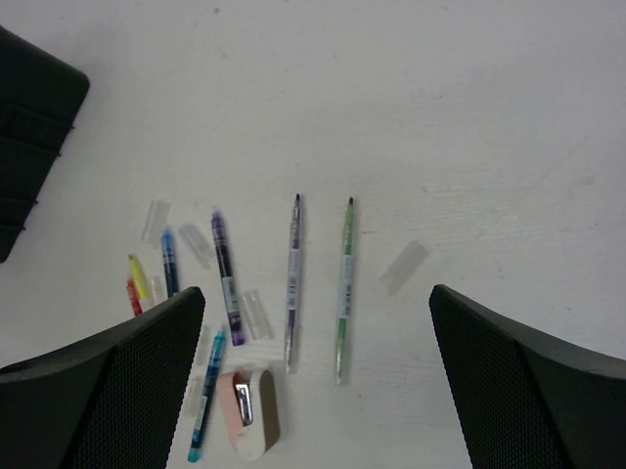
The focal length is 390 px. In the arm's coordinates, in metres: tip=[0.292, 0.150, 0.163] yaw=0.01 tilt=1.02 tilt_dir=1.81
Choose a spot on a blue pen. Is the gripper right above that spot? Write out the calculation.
Blue pen: at (220, 339)
Going straight down, the gripper lands at: (388, 283)
Offset right in the image ~ -0.141 m
Offset up in the image ~ -0.049 m
Image right, in the arm's axes = (cos(yaw), sin(yaw)) = (cos(0.01), sin(0.01)) = (1.000, 0.010)
Image up, in the arm's axes = (-sin(yaw), cos(yaw)) = (-0.010, 1.000)
Move = offset right * image right + offset up * image up = -0.141 * (1.000, 0.010) + (-0.049) * (-0.010, 1.000) = (-0.141, -0.050) m
New position = tip + move = (0.292, 0.150) + (-0.141, -0.050) = (0.151, 0.100) m
Length of the move = sqrt((-0.141)**2 + (-0.050)**2) = 0.150 m
Lined up (within 0.02 m)? 0.150 >= 0.02, so no
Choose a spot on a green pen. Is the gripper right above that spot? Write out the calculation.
Green pen: at (344, 312)
Going straight down, the gripper lands at: (388, 283)
Offset right in the image ~ -0.032 m
Offset up in the image ~ -0.023 m
Image right, in the arm's axes = (cos(yaw), sin(yaw)) = (cos(0.01), sin(0.01)) = (1.000, 0.010)
Image up, in the arm's axes = (-sin(yaw), cos(yaw)) = (-0.010, 1.000)
Move = offset right * image right + offset up * image up = -0.032 * (1.000, 0.010) + (-0.023) * (-0.010, 1.000) = (-0.032, -0.023) m
New position = tip + move = (0.292, 0.150) + (-0.032, -0.023) = (0.260, 0.127) m
Length of the move = sqrt((-0.032)**2 + (-0.023)**2) = 0.039 m
Lined up (within 0.02 m)? 0.039 >= 0.02, so no
